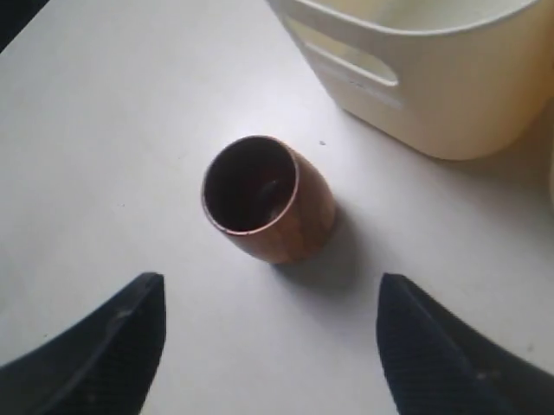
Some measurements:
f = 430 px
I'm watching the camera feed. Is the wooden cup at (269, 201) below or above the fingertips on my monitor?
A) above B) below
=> A)
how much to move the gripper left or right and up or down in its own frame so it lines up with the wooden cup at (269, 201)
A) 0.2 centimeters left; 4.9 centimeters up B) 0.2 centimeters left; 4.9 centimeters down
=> B)
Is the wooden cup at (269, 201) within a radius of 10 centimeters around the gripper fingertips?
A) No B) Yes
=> A)
